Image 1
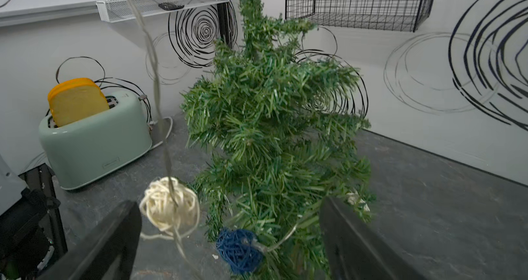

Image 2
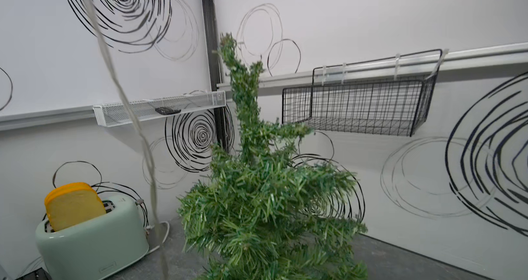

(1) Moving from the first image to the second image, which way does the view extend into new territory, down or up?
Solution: up
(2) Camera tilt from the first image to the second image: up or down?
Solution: up
